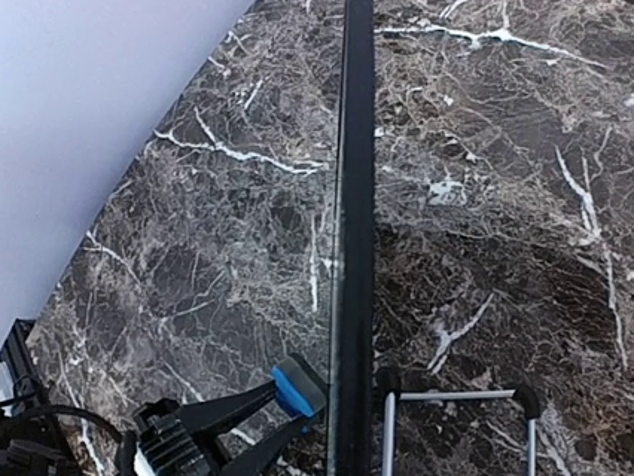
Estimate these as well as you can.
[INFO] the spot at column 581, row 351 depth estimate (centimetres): 29.5
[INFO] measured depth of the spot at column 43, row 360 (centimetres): 60.0
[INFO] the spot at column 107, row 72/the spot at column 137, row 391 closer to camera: spot at column 137, row 391
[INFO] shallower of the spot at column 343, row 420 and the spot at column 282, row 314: spot at column 343, row 420
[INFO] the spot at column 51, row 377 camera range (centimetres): 58.0
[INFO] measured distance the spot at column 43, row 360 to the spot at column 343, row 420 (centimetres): 65.5
